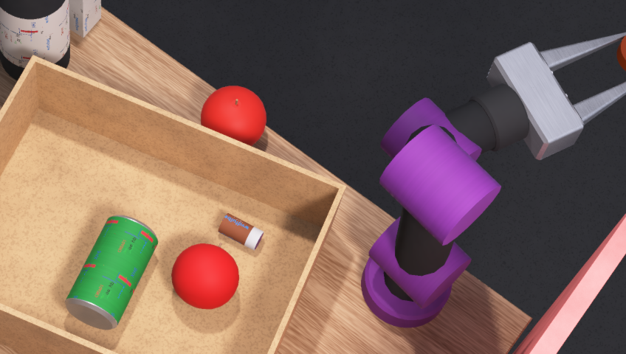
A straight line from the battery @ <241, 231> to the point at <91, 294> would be 0.2 m long.
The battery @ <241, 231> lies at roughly 1.7 m from the camera.
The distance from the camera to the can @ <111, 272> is 1.6 m.
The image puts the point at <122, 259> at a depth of 1.6 m.
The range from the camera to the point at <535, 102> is 1.7 m.
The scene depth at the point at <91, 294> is 1.6 m.
